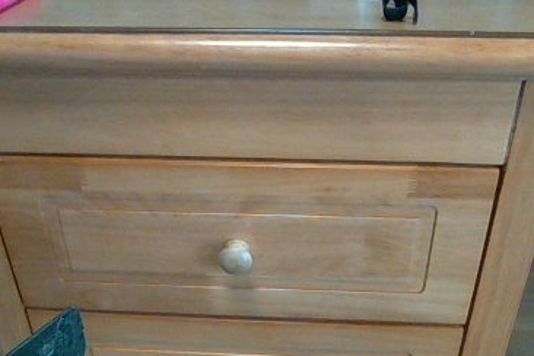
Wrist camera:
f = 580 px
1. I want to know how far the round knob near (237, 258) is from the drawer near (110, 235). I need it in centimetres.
It comes to 10.2 centimetres.
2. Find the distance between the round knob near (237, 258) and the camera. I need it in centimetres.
Approximately 42.7 centimetres.
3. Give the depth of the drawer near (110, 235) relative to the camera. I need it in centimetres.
Estimated at 44.6 centimetres.
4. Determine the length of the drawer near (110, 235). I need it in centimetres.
I'd put the drawer near (110, 235) at 36.5 centimetres.
